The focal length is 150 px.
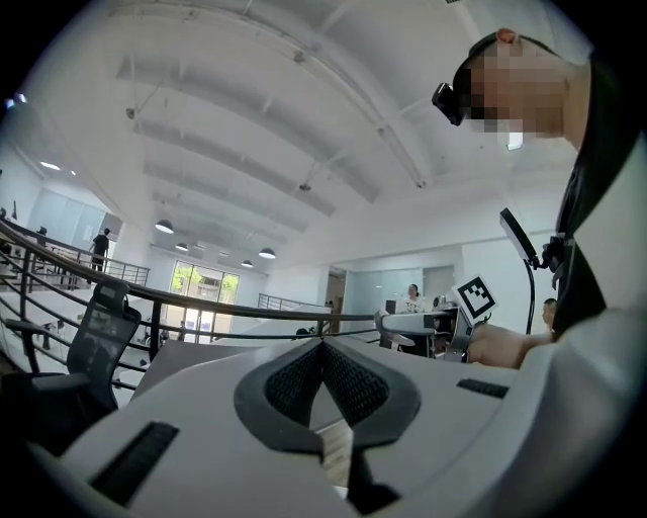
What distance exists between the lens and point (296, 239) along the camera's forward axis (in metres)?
5.754

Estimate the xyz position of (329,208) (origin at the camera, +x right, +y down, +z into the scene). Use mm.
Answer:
(171, -1572, 4369)

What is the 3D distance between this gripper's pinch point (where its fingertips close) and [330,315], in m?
1.593

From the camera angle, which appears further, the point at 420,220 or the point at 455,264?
the point at 455,264

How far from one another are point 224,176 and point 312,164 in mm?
2429

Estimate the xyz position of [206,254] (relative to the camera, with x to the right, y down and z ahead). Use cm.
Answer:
(-515.8, -34.0, 582.4)

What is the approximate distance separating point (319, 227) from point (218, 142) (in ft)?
11.670

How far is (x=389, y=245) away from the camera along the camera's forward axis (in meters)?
3.020

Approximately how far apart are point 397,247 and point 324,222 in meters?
2.586

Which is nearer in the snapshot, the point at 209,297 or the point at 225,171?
the point at 225,171

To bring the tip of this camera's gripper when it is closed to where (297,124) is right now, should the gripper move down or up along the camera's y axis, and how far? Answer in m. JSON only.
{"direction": "up", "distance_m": 2.327}

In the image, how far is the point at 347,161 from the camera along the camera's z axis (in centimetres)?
264.6

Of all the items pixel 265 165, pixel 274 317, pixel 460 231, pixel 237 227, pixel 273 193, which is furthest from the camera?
pixel 237 227

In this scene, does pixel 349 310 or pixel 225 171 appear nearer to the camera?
pixel 225 171

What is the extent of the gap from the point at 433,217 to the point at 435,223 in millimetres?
135

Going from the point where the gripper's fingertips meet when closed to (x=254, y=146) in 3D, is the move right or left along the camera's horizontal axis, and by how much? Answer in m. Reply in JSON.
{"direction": "left", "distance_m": 1.407}

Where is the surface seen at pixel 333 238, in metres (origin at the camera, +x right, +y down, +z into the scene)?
(0.280, -0.678, 4.301)

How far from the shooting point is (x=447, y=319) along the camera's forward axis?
177mm

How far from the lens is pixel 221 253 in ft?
20.268

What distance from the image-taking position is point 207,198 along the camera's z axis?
13.285ft

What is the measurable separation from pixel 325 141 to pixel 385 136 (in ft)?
3.501

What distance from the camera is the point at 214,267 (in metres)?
6.069

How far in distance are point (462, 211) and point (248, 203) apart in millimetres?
5388

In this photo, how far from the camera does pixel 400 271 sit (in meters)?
4.595

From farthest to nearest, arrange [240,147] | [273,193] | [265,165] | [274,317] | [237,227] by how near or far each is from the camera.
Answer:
[237,227] > [273,193] > [265,165] > [240,147] > [274,317]

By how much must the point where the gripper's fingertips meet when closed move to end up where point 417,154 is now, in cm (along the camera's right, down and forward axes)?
(152.8, -182.4, 186.1)

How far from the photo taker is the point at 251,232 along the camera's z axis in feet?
18.534
